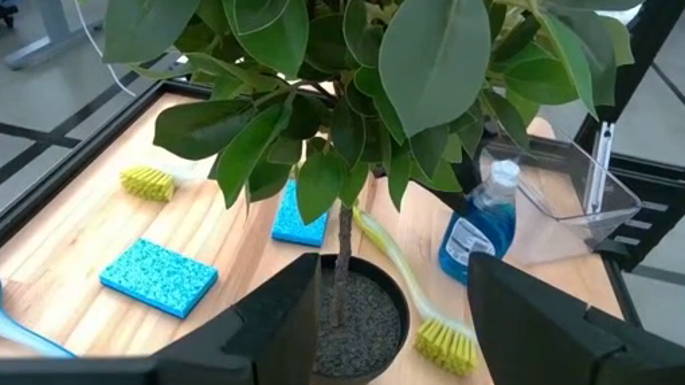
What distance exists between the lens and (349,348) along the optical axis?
352 millimetres

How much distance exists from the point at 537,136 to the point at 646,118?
283.0 centimetres

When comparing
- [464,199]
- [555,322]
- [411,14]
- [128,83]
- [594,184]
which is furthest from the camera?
[128,83]

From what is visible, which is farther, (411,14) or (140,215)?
(140,215)

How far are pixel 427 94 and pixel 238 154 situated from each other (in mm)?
92

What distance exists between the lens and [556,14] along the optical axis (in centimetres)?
13.1

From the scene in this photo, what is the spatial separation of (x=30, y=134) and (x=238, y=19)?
7.617 ft

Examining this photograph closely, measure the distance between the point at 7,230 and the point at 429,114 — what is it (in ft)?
1.840

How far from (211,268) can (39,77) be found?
2.480 m

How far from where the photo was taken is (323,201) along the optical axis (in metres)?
0.187

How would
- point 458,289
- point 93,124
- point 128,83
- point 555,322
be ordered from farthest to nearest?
1. point 128,83
2. point 93,124
3. point 458,289
4. point 555,322

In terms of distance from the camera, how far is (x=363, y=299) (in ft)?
1.278

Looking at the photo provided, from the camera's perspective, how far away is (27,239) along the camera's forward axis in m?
0.500

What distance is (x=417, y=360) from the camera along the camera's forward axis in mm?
439

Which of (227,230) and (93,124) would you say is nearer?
(227,230)

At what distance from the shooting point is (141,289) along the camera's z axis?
1.479 ft

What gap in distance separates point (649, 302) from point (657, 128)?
1.701 metres

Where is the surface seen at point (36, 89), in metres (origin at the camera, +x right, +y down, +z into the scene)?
(-1.559, -0.528, 2.266)

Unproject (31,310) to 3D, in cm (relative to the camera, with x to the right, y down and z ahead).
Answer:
(-30.7, 11.7, 43.5)

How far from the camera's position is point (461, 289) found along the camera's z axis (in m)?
0.517

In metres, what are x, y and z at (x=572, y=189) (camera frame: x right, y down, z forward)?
(0.370, -0.004, 0.682)

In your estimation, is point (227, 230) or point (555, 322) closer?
point (555, 322)

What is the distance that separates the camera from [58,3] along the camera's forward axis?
2531 mm
